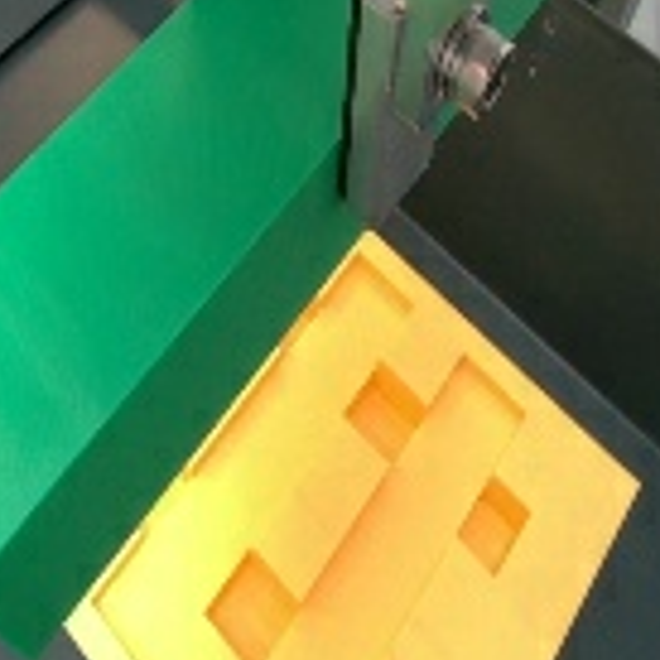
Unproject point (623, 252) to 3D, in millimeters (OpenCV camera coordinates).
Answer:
(158, -32, 420)

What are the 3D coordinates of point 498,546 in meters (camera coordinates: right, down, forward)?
(0.086, 0.084, 0.407)

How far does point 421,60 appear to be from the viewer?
0.358ft

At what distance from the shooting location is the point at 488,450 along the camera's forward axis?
410 mm

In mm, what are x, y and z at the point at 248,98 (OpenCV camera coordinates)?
(-14, -30, 127)

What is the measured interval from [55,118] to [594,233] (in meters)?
0.359

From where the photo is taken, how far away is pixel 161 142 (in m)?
0.123

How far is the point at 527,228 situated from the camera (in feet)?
1.490

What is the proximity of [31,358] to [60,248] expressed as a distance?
0.049 feet

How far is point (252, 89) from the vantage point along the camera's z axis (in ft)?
0.420

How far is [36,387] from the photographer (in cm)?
10.6

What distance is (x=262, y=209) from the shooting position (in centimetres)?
11.9

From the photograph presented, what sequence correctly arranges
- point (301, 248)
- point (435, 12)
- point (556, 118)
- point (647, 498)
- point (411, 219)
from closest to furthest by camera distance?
point (435, 12) < point (301, 248) < point (556, 118) < point (647, 498) < point (411, 219)

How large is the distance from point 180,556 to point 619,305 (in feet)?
0.860

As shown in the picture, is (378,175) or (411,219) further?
(411,219)

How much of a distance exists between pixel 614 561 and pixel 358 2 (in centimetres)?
39.0

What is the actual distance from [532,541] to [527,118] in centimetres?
16.9

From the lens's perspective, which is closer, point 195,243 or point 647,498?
point 195,243

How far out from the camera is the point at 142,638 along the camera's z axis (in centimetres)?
35.5

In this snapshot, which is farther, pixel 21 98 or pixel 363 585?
pixel 21 98

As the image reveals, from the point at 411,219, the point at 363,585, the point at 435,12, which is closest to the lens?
the point at 435,12

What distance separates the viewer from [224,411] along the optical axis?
136 millimetres

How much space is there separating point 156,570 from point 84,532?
0.265 m
